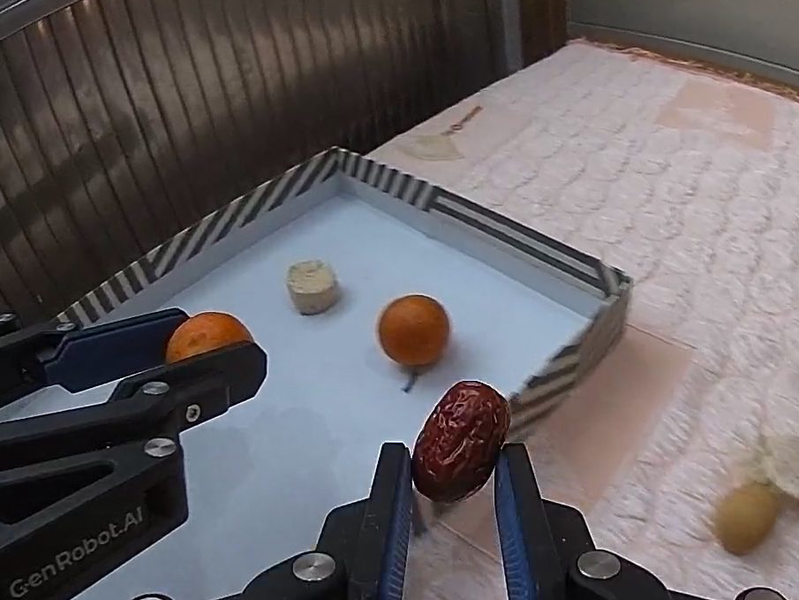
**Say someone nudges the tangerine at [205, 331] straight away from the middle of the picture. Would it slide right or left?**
left

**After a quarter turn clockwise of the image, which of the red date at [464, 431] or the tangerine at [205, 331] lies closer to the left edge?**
the red date

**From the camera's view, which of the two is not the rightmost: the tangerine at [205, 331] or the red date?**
the tangerine

